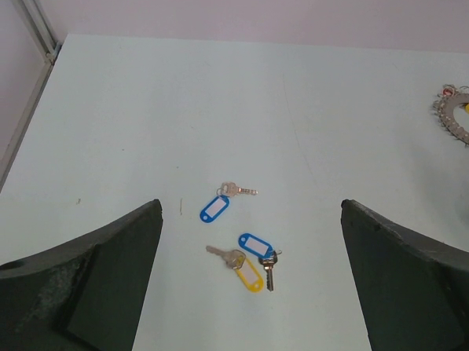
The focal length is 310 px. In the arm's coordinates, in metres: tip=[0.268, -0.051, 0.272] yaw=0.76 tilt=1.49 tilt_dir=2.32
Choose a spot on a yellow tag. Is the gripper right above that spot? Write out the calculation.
Yellow tag: pixel (248, 274)
Spot straight below the gripper: (231, 313)
Error right in the image ≈ 0.020 m
Error up in the image ≈ 0.046 m
Image right, in the arm's axes = (cos(yaw), sin(yaw)) = (cos(0.76), sin(0.76)) = (0.725, 0.689)
Image up, in the arm's axes = (-sin(yaw), cos(yaw)) = (-0.689, 0.725)
Move = error right × image right + error up × image up = 0.020 × (0.725, 0.689) + 0.046 × (-0.689, 0.725) = (-0.017, 0.047) m
Target = tip + move = (0.268, -0.051) + (-0.017, 0.047) = (0.251, -0.004) m
Length of the move = √((-0.017)² + 0.047²) = 0.050 m
Lined up (within 0.02 m)? 0.050 ≥ 0.02, so no
